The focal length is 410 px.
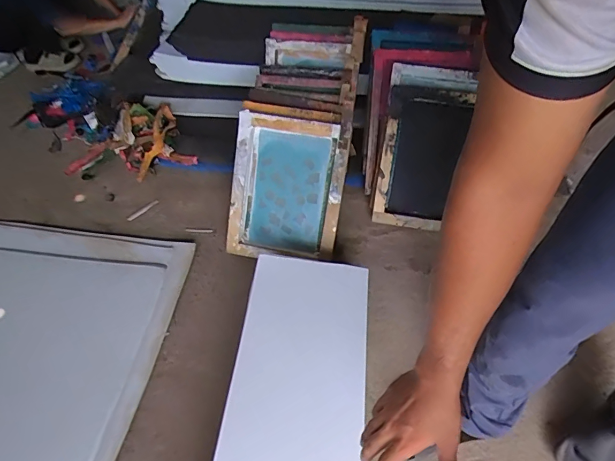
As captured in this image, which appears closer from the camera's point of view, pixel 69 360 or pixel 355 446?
pixel 355 446

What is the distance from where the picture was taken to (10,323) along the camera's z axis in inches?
40.68

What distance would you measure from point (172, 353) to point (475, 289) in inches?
32.89

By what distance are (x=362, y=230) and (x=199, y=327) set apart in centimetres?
56.9

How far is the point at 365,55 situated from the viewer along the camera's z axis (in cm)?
127.1

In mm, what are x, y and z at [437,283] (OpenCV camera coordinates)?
(141, 58, 442)

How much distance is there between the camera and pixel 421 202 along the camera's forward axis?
4.063 ft

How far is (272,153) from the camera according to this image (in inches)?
44.21

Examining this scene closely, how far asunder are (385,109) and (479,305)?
3.027 ft

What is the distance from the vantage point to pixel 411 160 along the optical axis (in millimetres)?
1199

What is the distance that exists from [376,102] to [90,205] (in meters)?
0.951

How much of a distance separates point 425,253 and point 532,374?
1.783ft

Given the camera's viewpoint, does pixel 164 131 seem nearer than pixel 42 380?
No

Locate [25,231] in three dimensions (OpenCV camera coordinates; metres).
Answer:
(-0.814, 0.002, 1.177)

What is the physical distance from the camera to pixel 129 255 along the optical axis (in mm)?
1178

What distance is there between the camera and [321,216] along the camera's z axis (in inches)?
45.26

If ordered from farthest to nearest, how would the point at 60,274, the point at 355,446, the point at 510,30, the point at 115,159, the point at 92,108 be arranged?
the point at 92,108, the point at 115,159, the point at 60,274, the point at 355,446, the point at 510,30

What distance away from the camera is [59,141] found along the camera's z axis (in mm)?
1426

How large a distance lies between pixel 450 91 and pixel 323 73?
0.369 meters

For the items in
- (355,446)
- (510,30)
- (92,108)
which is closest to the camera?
(510,30)

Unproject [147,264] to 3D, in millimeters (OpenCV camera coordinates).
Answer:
(-457, 97, 1166)

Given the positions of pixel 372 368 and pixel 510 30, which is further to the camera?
pixel 372 368

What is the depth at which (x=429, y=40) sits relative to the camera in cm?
123.4
